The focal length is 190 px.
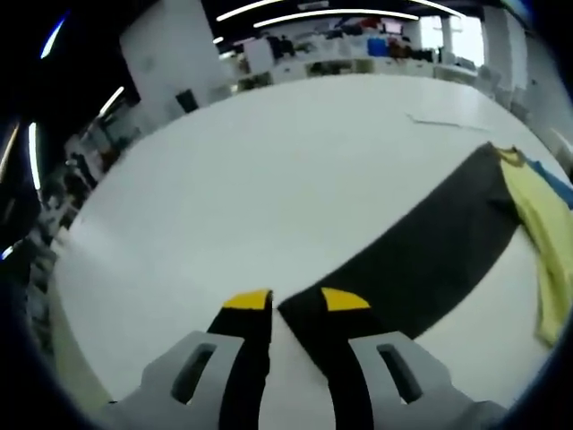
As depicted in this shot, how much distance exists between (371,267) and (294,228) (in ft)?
0.289

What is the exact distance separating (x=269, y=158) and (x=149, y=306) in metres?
0.287

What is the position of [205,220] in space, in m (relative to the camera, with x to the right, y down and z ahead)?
(-0.120, 0.015, 0.239)

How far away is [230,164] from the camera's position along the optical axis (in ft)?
1.067

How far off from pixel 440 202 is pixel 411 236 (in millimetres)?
69

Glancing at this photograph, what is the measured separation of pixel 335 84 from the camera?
59.3cm

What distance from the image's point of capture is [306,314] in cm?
13.7

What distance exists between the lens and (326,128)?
340 mm

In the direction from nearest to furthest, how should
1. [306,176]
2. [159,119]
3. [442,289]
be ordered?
[442,289]
[306,176]
[159,119]

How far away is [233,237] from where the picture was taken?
0.209m

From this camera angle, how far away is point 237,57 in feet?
5.654

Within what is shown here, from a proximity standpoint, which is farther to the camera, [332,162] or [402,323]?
[332,162]

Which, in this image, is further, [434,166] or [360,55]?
[360,55]

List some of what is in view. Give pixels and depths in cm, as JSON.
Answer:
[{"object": "dark sleeve", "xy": [421, 260], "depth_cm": 14.2}]

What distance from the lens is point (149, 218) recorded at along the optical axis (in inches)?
11.07

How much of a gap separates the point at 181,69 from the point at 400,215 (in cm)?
278.0

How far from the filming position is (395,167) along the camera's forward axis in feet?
0.753

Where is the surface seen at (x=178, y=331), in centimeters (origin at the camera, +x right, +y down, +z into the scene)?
(-11.9, 12.5, 14.0)
